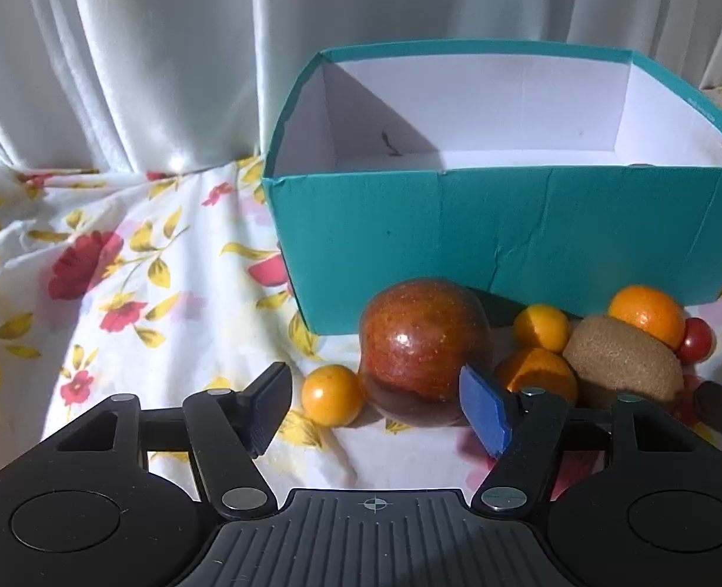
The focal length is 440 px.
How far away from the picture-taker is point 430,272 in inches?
8.51

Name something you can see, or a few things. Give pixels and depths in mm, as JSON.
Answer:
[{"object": "kiwi", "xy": [622, 368], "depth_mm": 180}, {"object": "teal box", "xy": [520, 230], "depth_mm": 196}, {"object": "small yellow fruit", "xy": [331, 394], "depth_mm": 206}, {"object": "red apple", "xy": [423, 347], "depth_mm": 176}]

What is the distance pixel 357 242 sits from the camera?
0.203 meters

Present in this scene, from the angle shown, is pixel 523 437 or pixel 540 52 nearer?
pixel 523 437

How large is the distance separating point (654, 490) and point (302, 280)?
0.617 ft

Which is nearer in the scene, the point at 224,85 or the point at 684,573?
the point at 684,573

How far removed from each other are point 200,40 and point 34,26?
17.6 cm

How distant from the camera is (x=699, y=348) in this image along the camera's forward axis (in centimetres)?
19.7

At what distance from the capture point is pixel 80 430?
7.6 centimetres

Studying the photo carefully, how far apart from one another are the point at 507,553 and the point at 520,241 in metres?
0.172

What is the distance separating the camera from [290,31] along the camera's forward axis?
329 mm

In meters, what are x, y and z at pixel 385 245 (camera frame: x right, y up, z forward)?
(0.012, 0.022, 0.204)

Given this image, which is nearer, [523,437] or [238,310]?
[523,437]

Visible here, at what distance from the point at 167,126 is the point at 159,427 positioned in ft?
1.191

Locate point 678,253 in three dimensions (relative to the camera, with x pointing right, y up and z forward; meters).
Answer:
(0.183, 0.020, 0.205)

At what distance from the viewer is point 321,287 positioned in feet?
0.742

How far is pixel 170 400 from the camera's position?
0.782ft

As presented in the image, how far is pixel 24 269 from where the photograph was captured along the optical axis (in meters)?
0.281
